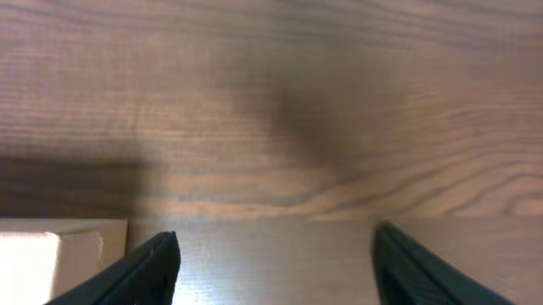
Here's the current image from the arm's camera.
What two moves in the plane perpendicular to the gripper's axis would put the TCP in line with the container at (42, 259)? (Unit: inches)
left 4.9 in; down 1.8 in
